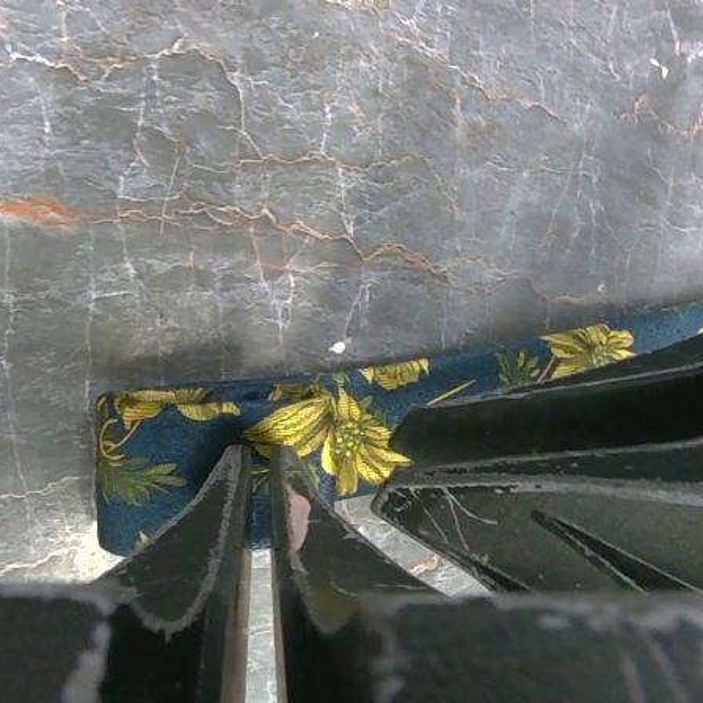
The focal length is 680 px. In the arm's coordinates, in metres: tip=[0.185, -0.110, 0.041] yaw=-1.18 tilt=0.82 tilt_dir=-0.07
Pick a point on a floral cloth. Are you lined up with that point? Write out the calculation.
Floral cloth: pixel (333, 411)
Where the gripper would land if it went straight down: (204, 430)
Gap right in the picture ≈ 0.028 m
Gap up in the picture ≈ 0.005 m
Picture right, in the arm's axes = (cos(yaw), sin(yaw)) = (cos(-1.18), sin(-1.18)) = (0.381, -0.925)
Picture up, in the arm's axes = (-sin(yaw), cos(yaw)) = (0.925, 0.381)
Move = gap right × picture right + gap up × picture up = 0.028 × (0.381, -0.925) + 0.005 × (0.925, 0.381) = (0.015, -0.024) m
New position = tip + move = (0.185, -0.110) + (0.015, -0.024) = (0.200, -0.134) m
Length of the move = √(0.015² + (-0.024)²) = 0.028 m
Lined up (within 0.02 m)? 0.028 ≥ 0.02, so no
